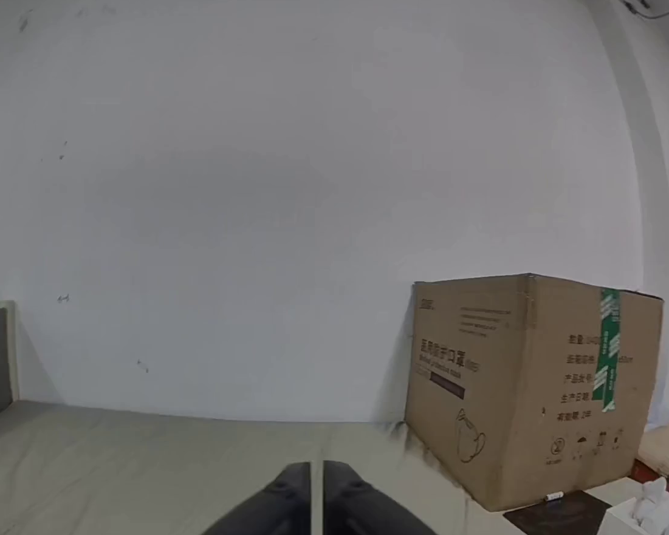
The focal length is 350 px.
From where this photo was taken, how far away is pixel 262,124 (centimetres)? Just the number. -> 116.5
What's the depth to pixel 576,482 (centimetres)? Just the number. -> 58.1
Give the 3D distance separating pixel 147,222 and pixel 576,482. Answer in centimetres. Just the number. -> 147.6
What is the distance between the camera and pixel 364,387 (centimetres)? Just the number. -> 114.0
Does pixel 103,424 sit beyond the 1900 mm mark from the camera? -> nope
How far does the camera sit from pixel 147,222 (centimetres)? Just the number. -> 107.3
